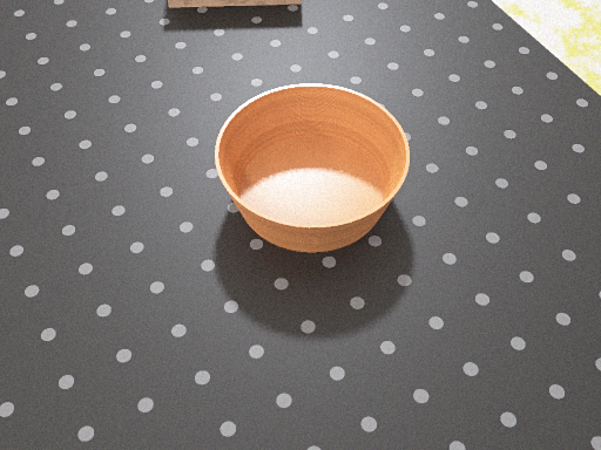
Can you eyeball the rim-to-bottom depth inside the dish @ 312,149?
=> 2.7 centimeters.
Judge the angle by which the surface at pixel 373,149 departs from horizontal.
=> 74°.
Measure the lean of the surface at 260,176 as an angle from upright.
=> 90°.
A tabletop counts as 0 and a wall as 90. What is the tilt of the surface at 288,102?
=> 75°.
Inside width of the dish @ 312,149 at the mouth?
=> 8.2 centimeters.
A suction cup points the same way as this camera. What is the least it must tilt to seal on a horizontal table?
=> 37°.
